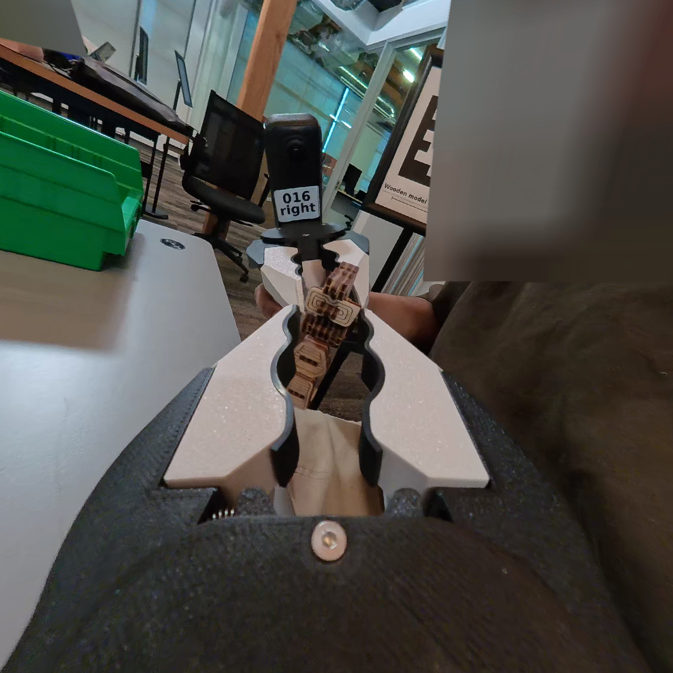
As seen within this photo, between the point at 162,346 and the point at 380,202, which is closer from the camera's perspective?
the point at 162,346

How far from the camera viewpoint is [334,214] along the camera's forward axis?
14.159 feet

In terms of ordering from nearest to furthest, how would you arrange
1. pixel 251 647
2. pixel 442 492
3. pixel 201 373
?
pixel 251 647, pixel 442 492, pixel 201 373

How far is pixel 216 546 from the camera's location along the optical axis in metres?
0.049

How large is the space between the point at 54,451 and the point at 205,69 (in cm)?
678.0

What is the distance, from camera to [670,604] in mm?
140

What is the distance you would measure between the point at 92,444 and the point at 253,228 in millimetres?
4347

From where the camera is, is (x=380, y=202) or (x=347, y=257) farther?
(x=380, y=202)

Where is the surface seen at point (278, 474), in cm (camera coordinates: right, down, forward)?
(-1.4, 3.3, 7.2)

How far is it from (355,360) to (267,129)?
1.922 m

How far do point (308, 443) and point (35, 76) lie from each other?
1711mm

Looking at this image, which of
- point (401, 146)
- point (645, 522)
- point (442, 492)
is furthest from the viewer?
point (401, 146)

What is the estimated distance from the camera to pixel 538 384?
0.726 feet

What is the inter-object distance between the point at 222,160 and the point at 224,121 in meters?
0.242

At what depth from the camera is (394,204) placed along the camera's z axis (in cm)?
65.3

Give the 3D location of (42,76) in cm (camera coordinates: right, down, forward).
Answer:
(-102.0, -90.1, 102.8)

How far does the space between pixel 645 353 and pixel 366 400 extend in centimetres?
19.5

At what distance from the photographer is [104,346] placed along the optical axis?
0.229 meters

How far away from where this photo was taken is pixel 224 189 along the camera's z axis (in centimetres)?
228.5

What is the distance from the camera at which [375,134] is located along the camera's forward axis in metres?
4.246

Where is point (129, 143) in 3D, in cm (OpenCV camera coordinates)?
(-284.4, -266.3, 409.4)

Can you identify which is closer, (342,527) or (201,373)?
(342,527)

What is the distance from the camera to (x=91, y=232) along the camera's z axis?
11.15 inches
